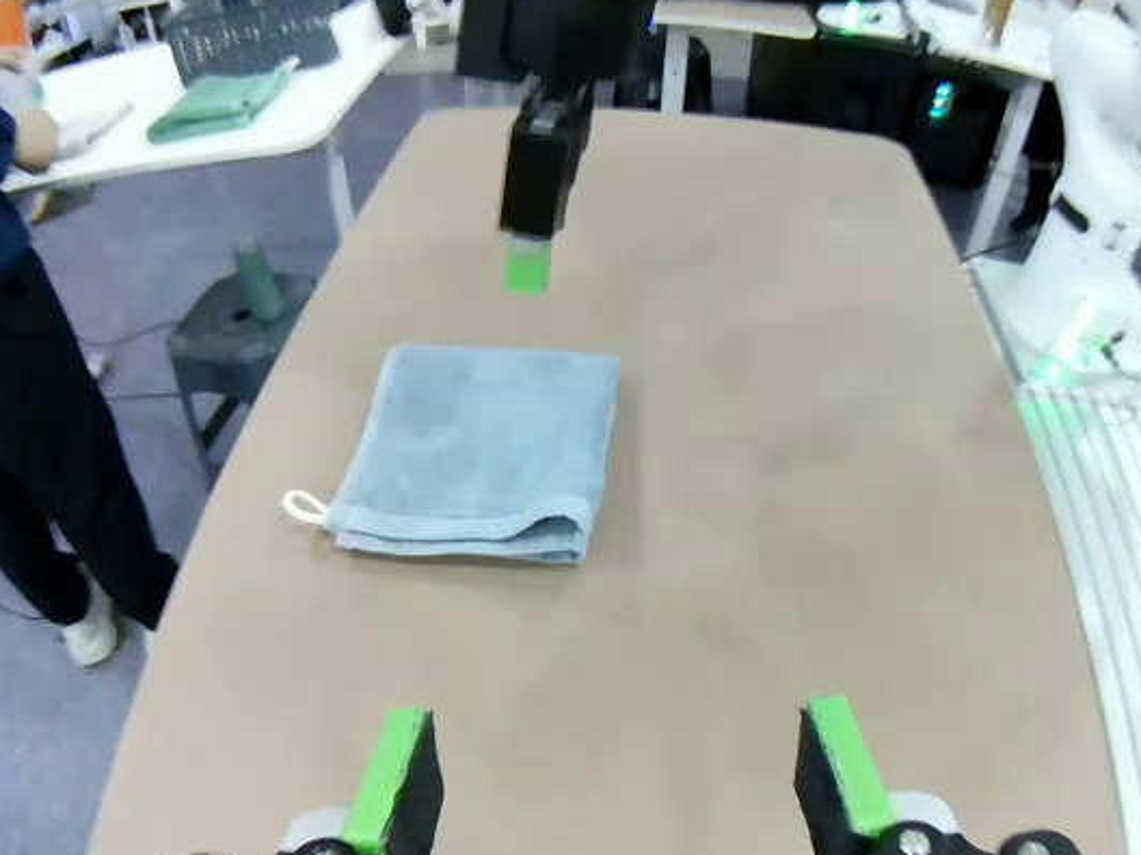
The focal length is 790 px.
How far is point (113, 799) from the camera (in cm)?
37.0
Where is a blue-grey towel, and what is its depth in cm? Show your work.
Location: (478, 458)
Edges: (358, 447), (607, 459)
Apparent span = √((607 - 358)² + (459 - 447)²) = 249 px
Actual span ≈ 17.3 cm
Distance from the camera = focal length × actual span / apparent span = 790 × 17.3 / 249 = 54.9 cm
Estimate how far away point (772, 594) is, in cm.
47.0
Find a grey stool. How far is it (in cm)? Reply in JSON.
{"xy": [223, 355], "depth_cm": 127.2}
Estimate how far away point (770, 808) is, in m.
0.391
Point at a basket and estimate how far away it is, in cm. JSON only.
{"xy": [227, 31], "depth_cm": 92.9}
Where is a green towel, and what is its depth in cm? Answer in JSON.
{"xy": [219, 102], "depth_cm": 84.6}
